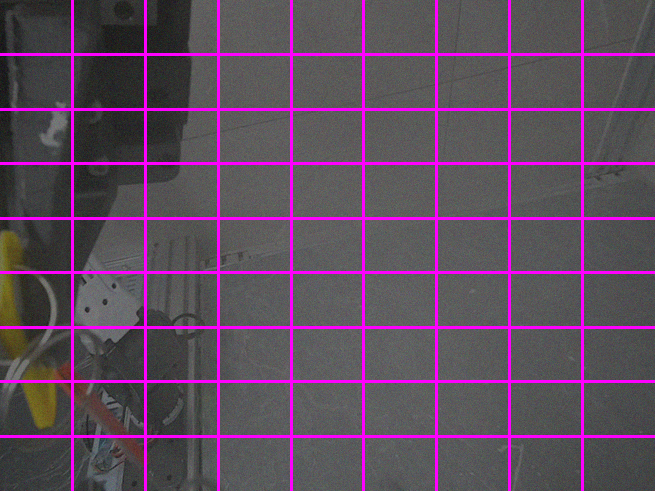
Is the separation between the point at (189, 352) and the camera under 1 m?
yep

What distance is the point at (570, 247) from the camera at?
around 0.704 m

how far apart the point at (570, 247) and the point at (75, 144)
around 0.721 m

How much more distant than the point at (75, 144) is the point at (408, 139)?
around 0.669 m

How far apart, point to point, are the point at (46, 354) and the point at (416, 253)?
around 0.653 m

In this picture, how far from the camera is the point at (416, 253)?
around 0.712 m

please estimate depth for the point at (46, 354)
around 0.086 m

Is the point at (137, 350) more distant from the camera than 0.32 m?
yep

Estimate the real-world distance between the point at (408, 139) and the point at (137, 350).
around 0.536 m

